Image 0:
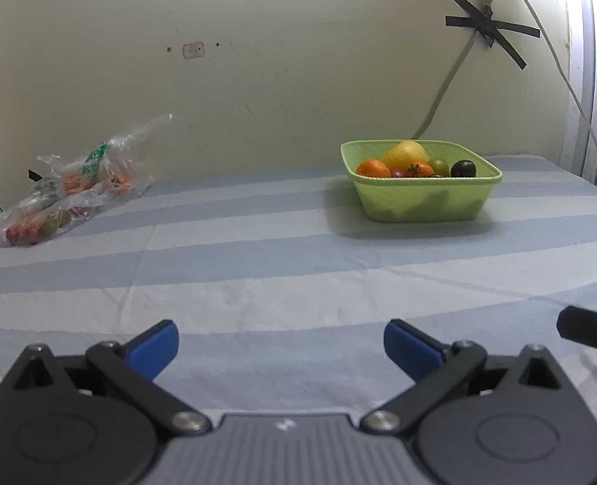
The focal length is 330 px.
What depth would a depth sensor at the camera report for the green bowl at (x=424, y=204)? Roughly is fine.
approx. 31 centimetres
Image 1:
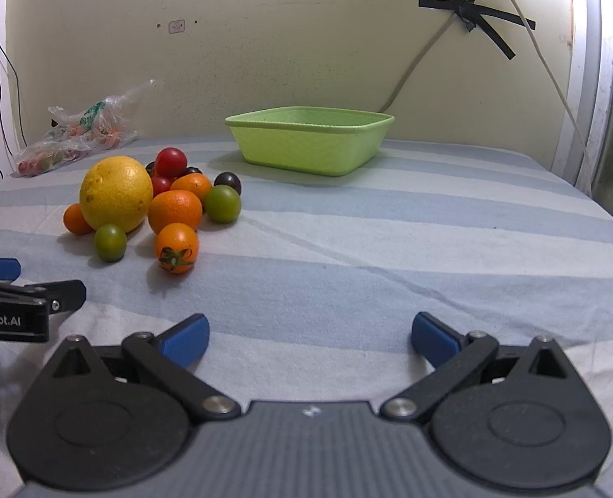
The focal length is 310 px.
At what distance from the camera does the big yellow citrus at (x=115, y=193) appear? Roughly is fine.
approx. 19 centimetres
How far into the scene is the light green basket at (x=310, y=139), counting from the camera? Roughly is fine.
approx. 27 centimetres
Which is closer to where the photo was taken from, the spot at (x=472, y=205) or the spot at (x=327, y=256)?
the spot at (x=327, y=256)
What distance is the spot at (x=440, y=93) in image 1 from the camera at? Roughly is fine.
approx. 44 centimetres
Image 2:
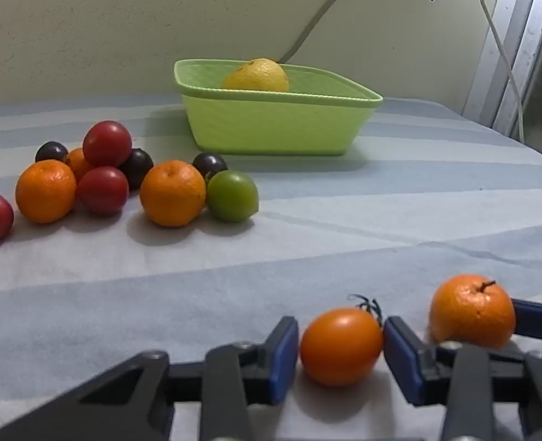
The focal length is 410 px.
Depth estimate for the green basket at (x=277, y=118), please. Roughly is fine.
approx. 30 centimetres
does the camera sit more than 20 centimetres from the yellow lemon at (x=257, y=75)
yes
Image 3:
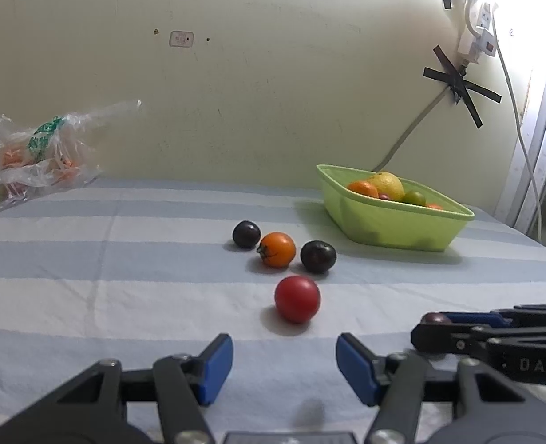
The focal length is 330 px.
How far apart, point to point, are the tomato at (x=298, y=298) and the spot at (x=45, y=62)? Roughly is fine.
approx. 50 centimetres
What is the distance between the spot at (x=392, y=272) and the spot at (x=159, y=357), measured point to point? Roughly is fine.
approx. 22 centimetres
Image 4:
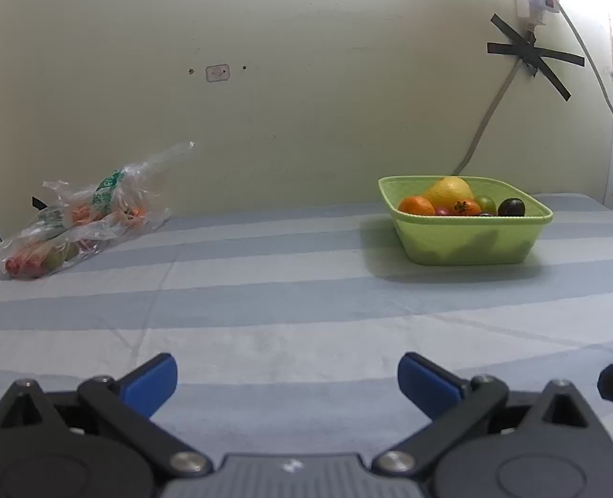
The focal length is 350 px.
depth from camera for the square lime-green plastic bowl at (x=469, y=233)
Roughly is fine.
approx. 29 centimetres
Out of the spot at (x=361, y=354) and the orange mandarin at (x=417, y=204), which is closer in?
the spot at (x=361, y=354)
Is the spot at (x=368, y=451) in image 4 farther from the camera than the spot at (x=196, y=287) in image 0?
no
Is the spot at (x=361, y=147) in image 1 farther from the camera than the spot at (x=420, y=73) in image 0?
no
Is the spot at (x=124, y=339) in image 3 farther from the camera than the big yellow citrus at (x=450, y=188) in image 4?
no
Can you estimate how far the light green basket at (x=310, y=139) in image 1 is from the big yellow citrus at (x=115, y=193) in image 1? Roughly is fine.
approx. 18 centimetres
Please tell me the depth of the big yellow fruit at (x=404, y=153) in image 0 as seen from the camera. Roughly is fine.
approx. 35 centimetres
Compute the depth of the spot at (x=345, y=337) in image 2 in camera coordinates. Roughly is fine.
approx. 14 centimetres
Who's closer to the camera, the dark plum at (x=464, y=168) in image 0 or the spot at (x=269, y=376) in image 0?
the spot at (x=269, y=376) in image 0
